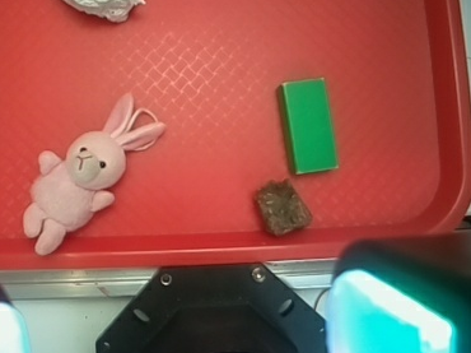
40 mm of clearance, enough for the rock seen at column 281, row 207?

yes

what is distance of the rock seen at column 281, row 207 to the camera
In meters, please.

around 0.265 m

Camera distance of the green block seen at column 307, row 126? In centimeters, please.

around 27.8 cm

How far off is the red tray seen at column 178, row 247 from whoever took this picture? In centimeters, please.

around 27.4 cm

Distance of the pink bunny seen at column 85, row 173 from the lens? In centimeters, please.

around 25.6 cm

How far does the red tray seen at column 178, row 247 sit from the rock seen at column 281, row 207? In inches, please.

around 2.8 in

